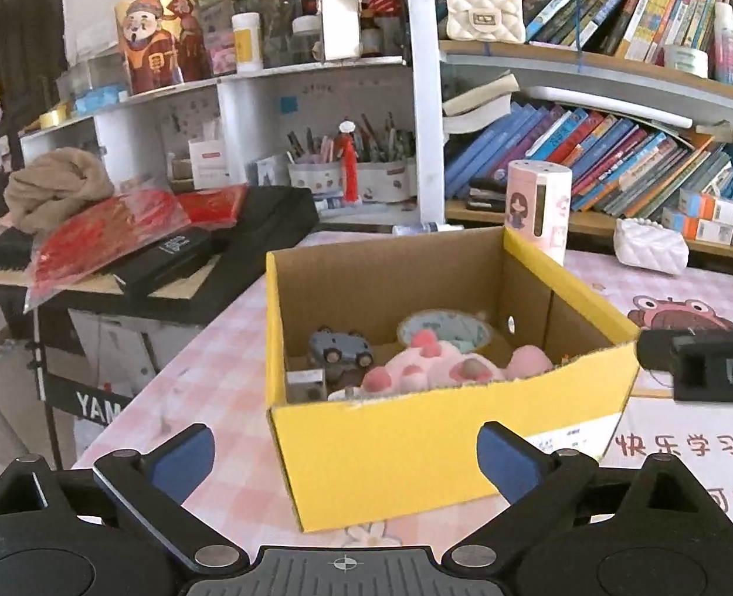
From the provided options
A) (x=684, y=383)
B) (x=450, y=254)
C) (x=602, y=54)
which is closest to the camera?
(x=684, y=383)

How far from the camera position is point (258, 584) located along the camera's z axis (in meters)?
0.051

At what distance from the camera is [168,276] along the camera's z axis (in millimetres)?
582

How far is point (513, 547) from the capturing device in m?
0.060

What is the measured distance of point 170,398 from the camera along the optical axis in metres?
0.385

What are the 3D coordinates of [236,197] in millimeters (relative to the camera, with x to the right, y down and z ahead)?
(-238, -187, 771)

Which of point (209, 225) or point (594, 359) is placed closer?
point (594, 359)

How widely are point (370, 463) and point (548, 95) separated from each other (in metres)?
0.640

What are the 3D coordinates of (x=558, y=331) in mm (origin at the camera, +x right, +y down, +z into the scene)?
(161, 27, 342)

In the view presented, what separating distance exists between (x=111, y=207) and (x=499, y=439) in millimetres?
941

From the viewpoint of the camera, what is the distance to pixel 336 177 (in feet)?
2.949

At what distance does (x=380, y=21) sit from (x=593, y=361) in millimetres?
709

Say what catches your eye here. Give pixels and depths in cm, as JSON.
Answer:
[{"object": "cream quilted handbag", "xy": [485, 14], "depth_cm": 54.4}, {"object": "pink plush toy", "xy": [427, 366], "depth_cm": 28.6}, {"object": "yellow box", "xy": [438, 445], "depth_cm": 23.7}, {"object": "toy car", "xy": [339, 351], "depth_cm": 36.8}, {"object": "desk", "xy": [205, 386], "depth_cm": 39.9}]

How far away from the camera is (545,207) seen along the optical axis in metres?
0.467

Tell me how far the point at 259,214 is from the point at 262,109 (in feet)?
1.183

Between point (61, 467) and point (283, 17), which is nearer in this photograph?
point (283, 17)

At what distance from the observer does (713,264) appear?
60.5 centimetres

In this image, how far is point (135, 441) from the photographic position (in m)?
0.332
